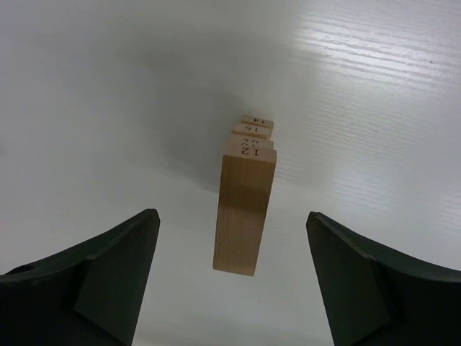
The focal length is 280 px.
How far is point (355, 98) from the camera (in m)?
0.20
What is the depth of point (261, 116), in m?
0.22
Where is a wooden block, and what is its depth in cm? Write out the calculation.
Location: (248, 167)
Opposite edges: (218, 205), (266, 213)
Size in the image = √((266 - 218)² + (213 - 205)²) = 49 px
Real size ≈ 2.6 cm
Distance from the camera = focal length · real size / size in the image = 280 · 2.6 / 49 = 14.9 cm
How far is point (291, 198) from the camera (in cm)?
25.1
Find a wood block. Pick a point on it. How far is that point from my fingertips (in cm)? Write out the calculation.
Where the fingertips would meet: pixel (230, 217), depth ≈ 14.9 cm
Wood block: pixel (243, 140), depth ≈ 16.4 cm
Ahead = object depth - fingertip depth = 16.4 - 14.9 = 1.5 cm
Right of the fingertips ≈ 0.7 cm
Down from the fingertips ≈ -4.2 cm
Total distance = √(ahead² + right² + down²) = √(1.5² + 0.7² + (-4.2)²) = 4.5 cm
